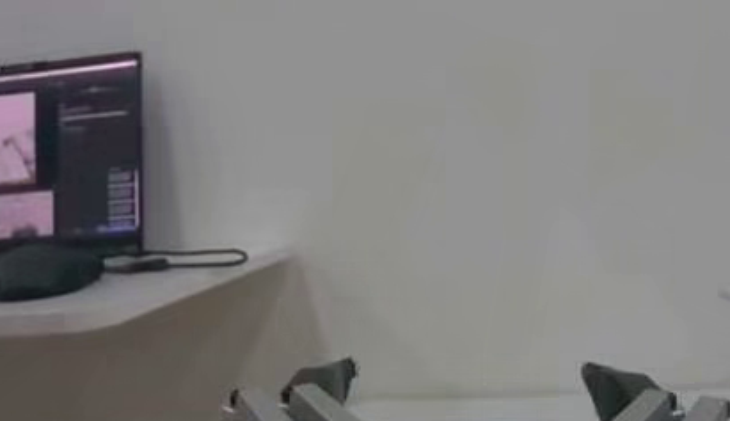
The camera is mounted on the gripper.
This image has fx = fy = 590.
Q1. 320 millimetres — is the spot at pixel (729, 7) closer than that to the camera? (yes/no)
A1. no

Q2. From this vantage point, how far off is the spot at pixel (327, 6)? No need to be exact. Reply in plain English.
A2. In this image, the depth of the spot at pixel (327, 6) is roughly 736 millimetres.

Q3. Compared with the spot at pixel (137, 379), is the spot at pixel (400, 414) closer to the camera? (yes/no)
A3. yes

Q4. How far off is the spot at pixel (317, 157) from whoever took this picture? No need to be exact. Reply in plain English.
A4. From where the picture was taken, the spot at pixel (317, 157) is about 746 millimetres away.

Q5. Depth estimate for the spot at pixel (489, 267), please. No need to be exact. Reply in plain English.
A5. Seen from the camera, the spot at pixel (489, 267) lies at a depth of 688 millimetres.

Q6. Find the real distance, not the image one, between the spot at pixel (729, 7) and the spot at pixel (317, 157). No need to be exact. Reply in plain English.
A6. The spot at pixel (317, 157) lies at a distance from the spot at pixel (729, 7) of about 509 millimetres.

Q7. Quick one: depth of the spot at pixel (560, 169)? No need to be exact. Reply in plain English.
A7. From the lens, the spot at pixel (560, 169) is about 661 millimetres away.

